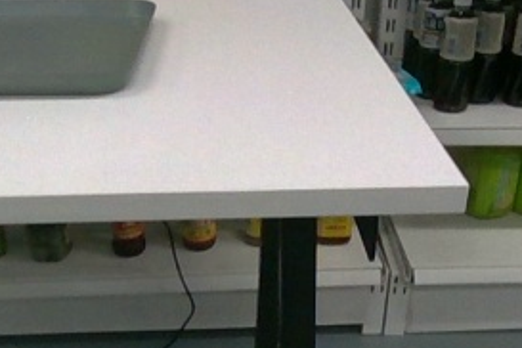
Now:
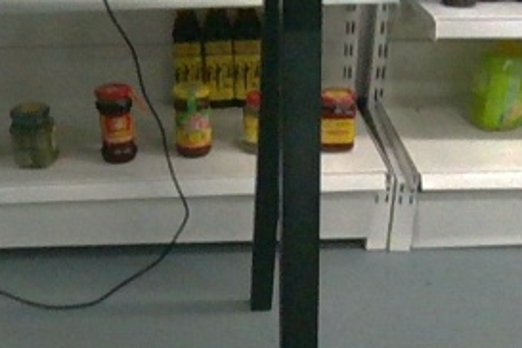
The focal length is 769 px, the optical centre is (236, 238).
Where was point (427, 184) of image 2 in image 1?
[420, 279]
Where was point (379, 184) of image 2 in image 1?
[375, 279]
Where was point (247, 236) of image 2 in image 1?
[251, 323]
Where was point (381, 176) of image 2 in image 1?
[376, 272]
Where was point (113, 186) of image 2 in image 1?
[124, 281]
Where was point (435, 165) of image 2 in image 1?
[427, 259]
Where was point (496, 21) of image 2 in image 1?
[484, 131]
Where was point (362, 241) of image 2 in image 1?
[358, 327]
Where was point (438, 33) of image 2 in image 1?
hidden
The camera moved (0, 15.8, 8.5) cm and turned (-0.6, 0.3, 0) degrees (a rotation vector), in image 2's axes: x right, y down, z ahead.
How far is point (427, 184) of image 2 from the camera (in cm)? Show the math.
In image 1: (420, 279)
Lens distortion: small
Without the rotation = (420, 279) rotated by (0.6, -0.3, 0) degrees = (416, 271)
Shift in y = 271 − 184 = 87 px
Pixels from centre = 271 − 238 = 33 px
Depth = (focal length × move down − pixels from centre × move ahead) ÷ shift = (769 × 15.8 − 33 × 8.5) ÷ 87 = (12150.2 − 280.5) ÷ 87 = 11869.7 ÷ 87 = 136.4 cm
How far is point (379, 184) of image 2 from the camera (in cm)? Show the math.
In image 1: (375, 279)
Lens distortion: small
Without the rotation = (375, 279) rotated by (0.6, -0.3, 0) degrees = (371, 271)
Shift in y = 271 − 184 = 87 px
Pixels from centre = 271 − 238 = 33 px
Depth = (focal length × move down − pixels from centre × move ahead) ÷ shift = (769 × 15.8 − 33 × 8.5) ÷ 87 = (12150.2 − 280.5) ÷ 87 = 11869.7 ÷ 87 = 136.4 cm
